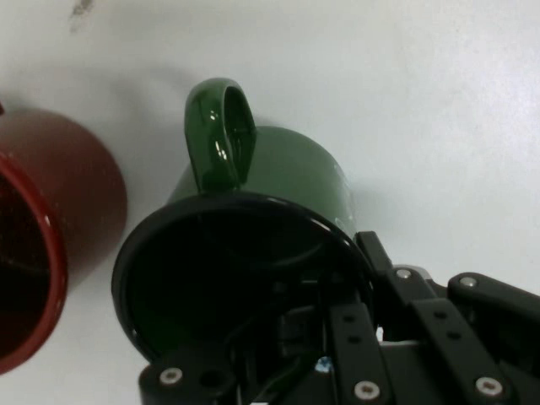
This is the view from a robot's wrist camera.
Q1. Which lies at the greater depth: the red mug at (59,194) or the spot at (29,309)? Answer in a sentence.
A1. The spot at (29,309) is the farther one.

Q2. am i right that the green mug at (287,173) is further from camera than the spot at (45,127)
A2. no

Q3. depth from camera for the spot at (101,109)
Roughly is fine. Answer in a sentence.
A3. The depth is 25 centimetres.

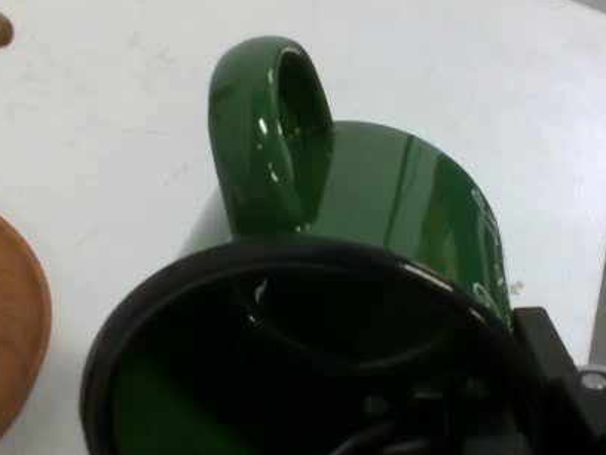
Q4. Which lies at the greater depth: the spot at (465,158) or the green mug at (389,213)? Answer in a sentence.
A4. The spot at (465,158) is the farther one.

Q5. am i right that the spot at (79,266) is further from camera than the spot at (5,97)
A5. no

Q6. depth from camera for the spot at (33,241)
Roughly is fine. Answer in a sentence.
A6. The depth is 41 centimetres.

